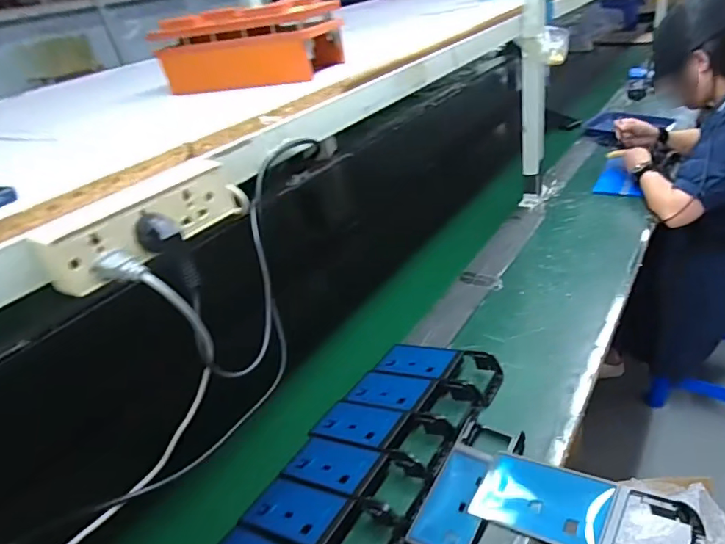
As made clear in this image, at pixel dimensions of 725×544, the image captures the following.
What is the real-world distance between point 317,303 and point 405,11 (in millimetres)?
1061

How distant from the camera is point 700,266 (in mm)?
1379

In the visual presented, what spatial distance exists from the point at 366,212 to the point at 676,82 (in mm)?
1308

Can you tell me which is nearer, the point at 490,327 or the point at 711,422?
the point at 490,327

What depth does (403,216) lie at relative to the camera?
7.941 ft

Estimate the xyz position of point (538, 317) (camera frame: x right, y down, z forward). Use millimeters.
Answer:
(335, 86, 932)

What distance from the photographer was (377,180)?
7.573ft

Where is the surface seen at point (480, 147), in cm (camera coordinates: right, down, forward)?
(63.4, -64.9, 272.4)

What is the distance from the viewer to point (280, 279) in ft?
6.339

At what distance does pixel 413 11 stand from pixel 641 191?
2.967 feet

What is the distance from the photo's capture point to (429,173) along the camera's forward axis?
8.250ft

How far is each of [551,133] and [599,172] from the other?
0.454 metres

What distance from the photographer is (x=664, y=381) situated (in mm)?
1561

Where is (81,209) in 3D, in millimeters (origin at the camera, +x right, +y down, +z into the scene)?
(-235, -50, 490)

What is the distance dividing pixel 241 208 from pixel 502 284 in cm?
63.8

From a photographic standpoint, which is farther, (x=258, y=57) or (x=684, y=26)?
(x=684, y=26)

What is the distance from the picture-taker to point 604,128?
1833 millimetres

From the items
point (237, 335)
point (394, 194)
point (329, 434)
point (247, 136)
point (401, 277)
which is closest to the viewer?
point (237, 335)

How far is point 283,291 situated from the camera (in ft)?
6.361

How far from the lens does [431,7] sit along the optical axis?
1668mm

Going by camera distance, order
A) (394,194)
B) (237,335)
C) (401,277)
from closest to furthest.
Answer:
(237,335) → (401,277) → (394,194)

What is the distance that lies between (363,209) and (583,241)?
4.097 ft

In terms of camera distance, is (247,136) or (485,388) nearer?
(247,136)
